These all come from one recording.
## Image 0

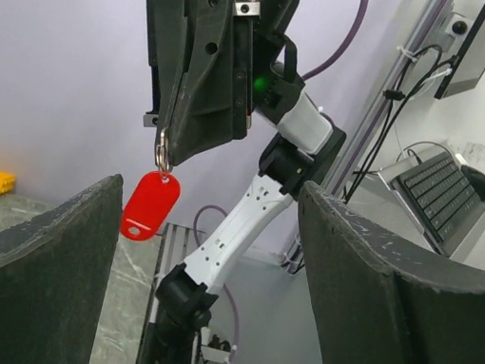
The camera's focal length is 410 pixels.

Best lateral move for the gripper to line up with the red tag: left.
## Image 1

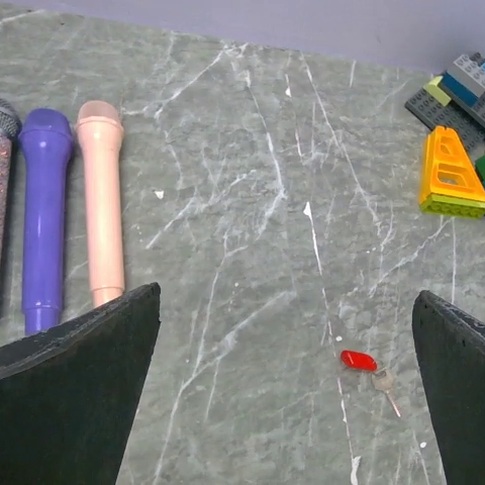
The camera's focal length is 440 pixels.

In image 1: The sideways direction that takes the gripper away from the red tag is left.
